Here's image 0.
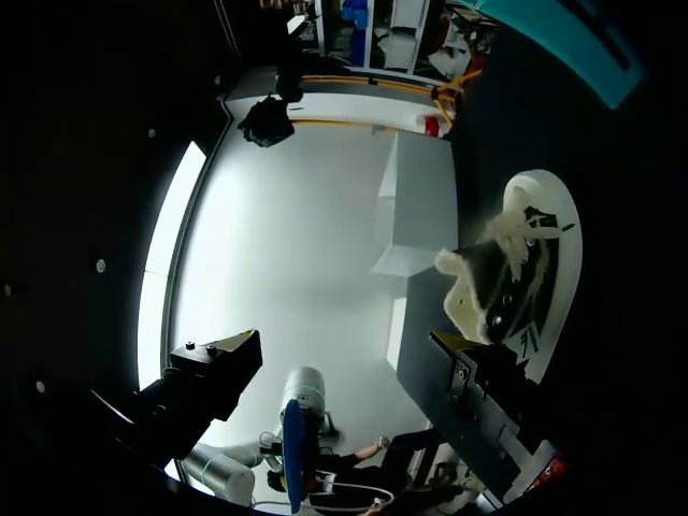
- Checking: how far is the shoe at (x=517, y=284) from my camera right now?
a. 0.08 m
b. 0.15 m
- b. 0.15 m
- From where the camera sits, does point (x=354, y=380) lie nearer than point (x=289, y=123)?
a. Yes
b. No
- b. No
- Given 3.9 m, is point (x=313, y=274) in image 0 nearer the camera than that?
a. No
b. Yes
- b. Yes
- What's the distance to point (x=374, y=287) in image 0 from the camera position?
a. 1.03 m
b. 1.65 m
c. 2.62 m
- b. 1.65 m
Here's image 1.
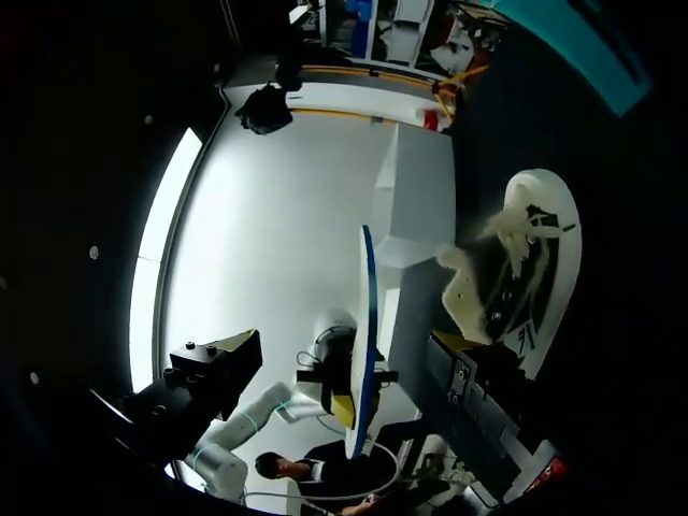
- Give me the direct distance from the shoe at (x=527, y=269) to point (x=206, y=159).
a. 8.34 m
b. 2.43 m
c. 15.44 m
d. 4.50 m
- b. 2.43 m
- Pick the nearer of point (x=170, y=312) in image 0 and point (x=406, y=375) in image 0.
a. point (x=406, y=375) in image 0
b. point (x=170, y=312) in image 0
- a. point (x=406, y=375) in image 0
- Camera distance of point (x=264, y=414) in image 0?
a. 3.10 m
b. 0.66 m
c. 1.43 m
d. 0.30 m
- c. 1.43 m
